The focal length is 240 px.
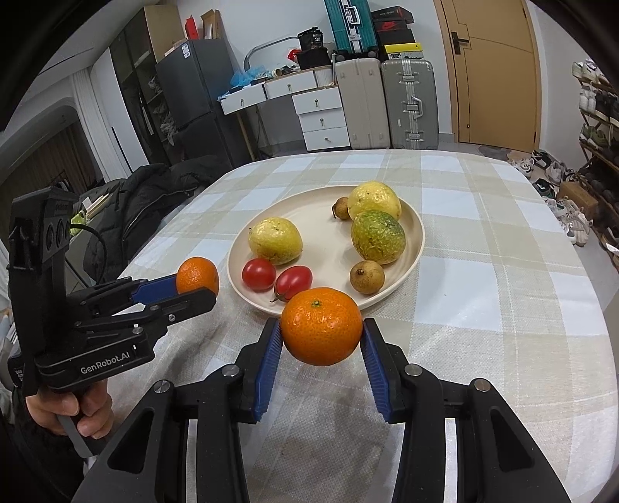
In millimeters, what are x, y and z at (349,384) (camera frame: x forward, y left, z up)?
(152, -21, -82)

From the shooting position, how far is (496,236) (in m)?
0.219

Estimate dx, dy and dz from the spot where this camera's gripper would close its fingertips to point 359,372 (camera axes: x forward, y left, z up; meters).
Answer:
(0.028, -0.027, -0.038)

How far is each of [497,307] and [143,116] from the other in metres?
3.645

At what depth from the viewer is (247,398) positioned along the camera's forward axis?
0.067 m

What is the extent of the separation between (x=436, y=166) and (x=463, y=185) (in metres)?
0.089

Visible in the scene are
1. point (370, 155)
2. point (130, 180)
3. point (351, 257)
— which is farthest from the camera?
point (130, 180)

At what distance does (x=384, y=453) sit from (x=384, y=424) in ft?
0.067

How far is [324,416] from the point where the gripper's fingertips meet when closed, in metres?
0.064

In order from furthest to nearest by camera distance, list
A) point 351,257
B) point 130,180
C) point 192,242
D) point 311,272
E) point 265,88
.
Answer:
point 265,88
point 130,180
point 192,242
point 351,257
point 311,272

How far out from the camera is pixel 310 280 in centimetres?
20.8

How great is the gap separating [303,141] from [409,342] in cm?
281.1

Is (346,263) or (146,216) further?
(146,216)

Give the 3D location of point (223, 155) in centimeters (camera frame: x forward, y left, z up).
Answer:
(220.2, 104.5, 120.2)

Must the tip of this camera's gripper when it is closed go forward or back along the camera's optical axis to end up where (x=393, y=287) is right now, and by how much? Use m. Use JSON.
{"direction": "forward", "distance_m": 0.041}

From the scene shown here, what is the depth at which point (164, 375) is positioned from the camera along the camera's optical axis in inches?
7.08

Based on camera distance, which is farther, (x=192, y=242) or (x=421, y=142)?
(x=421, y=142)

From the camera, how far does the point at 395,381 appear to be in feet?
0.239

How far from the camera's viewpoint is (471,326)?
15.8 centimetres

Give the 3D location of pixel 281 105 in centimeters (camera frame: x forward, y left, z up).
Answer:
(221.8, 44.4, 184.7)

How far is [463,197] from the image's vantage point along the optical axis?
0.939ft

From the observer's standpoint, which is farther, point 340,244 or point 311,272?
point 340,244

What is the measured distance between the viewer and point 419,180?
0.344 meters

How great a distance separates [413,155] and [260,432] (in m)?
0.512

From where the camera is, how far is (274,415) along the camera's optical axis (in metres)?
0.144

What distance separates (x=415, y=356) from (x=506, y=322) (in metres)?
0.088

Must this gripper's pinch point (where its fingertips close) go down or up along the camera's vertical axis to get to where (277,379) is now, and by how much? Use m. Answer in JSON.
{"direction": "down", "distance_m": 0.049}
